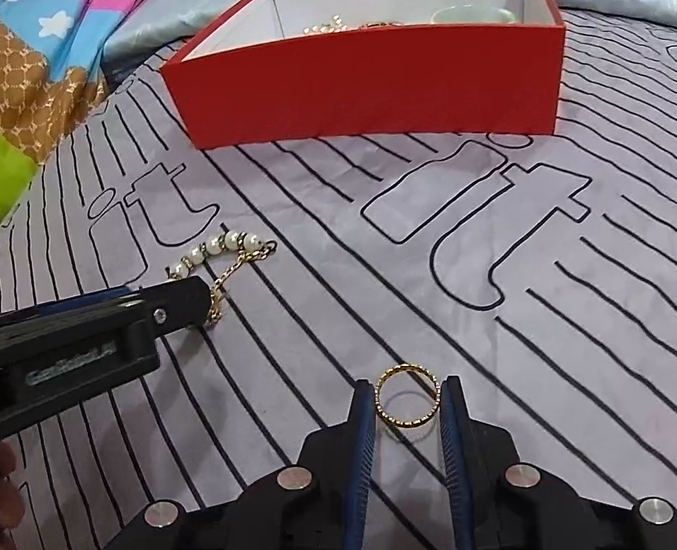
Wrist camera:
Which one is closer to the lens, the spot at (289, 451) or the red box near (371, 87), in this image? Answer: The spot at (289, 451)
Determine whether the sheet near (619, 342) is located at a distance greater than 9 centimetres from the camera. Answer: Yep
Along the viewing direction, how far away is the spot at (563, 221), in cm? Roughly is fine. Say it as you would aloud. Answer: Eighteen centimetres
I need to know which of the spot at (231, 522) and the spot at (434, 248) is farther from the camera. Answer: The spot at (434, 248)
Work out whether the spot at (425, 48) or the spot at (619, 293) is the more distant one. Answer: The spot at (425, 48)
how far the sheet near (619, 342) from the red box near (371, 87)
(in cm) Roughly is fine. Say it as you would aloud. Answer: Seventeen centimetres
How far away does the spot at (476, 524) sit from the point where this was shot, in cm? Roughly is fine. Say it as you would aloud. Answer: Seven centimetres
